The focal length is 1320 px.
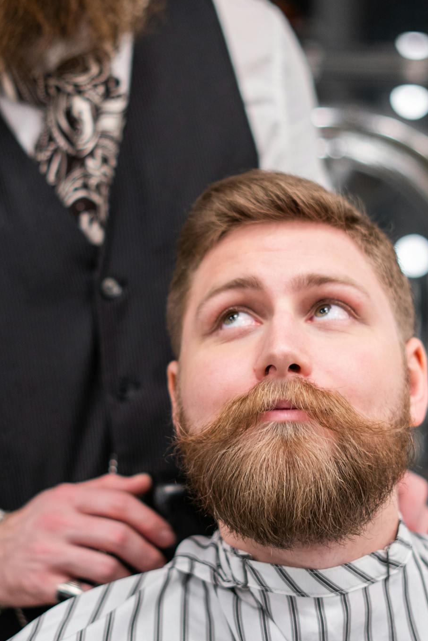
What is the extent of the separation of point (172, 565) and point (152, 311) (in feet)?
1.26

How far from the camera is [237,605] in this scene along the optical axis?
146 centimetres

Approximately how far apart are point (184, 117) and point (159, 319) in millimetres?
300

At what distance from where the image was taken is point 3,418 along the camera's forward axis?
5.71 ft

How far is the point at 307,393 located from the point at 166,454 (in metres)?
0.44

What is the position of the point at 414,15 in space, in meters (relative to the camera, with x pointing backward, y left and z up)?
(-4.42, -0.67, 1.02)

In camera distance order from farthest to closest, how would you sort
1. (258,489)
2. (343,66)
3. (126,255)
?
(343,66)
(126,255)
(258,489)

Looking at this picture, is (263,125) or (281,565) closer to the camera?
(281,565)

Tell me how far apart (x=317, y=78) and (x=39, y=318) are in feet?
5.95

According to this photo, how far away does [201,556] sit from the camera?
1.50 metres

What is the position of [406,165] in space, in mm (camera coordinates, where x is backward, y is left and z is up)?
(-3759, -550, 441)

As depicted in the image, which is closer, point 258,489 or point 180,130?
point 258,489

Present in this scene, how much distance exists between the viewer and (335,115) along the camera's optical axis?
365 centimetres

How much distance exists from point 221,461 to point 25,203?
0.56 metres

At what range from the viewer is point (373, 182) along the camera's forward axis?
3.75 m

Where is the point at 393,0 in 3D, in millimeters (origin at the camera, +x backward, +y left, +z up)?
(-4465, -606, 1083)

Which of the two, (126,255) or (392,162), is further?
(392,162)

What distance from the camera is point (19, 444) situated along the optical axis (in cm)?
175

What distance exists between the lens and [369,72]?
3361 mm

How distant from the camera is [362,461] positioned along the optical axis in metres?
1.34

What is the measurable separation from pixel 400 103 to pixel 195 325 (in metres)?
2.45

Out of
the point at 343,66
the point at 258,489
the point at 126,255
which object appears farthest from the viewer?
the point at 343,66

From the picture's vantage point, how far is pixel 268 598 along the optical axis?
1.44m
